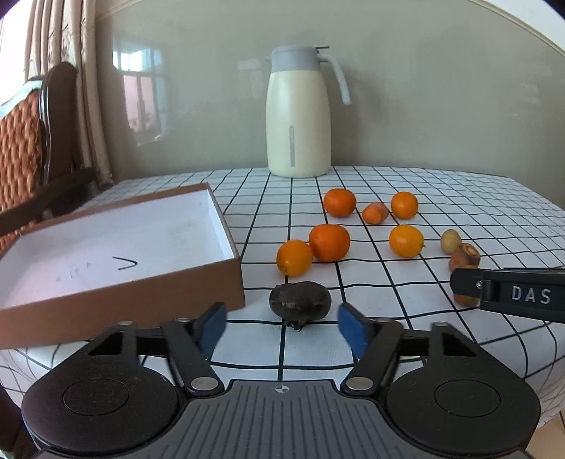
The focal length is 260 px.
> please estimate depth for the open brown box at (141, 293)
Roughly 164 millimeters.
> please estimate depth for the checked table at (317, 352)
Roughly 161 millimeters.
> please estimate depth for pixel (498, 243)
Roughly 259 millimeters.
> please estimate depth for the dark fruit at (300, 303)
Roughly 168 millimeters.
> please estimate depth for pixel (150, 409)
Roughly 46 millimeters.
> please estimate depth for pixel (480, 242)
Roughly 267 millimeters.
